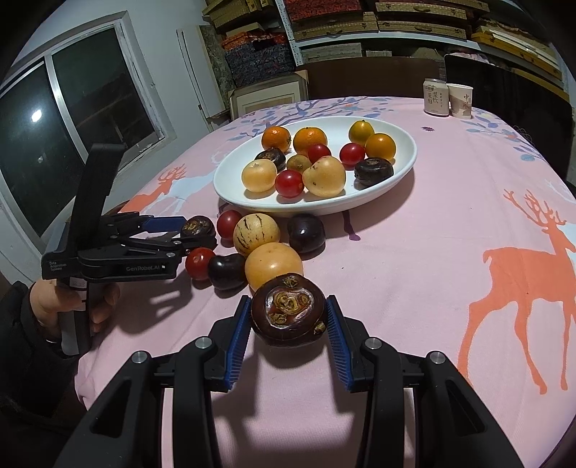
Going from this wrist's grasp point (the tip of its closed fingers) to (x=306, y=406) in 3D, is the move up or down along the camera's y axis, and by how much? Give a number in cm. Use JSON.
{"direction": "down", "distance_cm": 5.6}

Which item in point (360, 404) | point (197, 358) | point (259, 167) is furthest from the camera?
point (259, 167)

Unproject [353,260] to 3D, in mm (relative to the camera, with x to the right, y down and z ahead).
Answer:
(49, 12, 168)

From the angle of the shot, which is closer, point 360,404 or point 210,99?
point 360,404

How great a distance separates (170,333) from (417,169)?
31.9 cm

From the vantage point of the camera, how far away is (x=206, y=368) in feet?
0.215

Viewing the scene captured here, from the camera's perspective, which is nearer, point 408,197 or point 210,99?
point 408,197

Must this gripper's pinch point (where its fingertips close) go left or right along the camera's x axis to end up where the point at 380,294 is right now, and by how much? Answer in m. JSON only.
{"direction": "right", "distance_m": 0.061}

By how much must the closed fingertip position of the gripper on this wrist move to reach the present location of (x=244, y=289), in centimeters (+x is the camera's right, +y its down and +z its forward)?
(-3.8, -0.1, 4.4)

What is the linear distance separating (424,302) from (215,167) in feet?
1.265

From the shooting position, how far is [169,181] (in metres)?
0.386

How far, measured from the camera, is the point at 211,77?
1.260m

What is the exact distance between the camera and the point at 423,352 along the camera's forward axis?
4.11 inches

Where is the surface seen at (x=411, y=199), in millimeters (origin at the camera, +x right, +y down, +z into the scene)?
(124, -47, 199)

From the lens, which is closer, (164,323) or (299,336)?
(299,336)

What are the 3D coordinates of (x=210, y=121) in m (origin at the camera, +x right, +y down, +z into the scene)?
(-0.608, -0.942, 1.418)

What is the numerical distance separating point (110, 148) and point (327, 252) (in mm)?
191

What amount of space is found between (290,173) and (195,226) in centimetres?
11.1

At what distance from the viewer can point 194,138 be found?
1359 mm

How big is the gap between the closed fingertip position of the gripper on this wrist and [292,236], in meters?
0.062

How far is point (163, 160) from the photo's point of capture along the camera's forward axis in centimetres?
121.4

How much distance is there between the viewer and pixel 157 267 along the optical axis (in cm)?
14.1

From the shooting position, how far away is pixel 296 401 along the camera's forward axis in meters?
0.105

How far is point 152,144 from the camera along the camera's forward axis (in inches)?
46.13

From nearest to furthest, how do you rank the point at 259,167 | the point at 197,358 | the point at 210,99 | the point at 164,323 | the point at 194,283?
the point at 197,358, the point at 164,323, the point at 194,283, the point at 259,167, the point at 210,99

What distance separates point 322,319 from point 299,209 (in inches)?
3.66

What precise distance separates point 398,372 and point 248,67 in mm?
1910
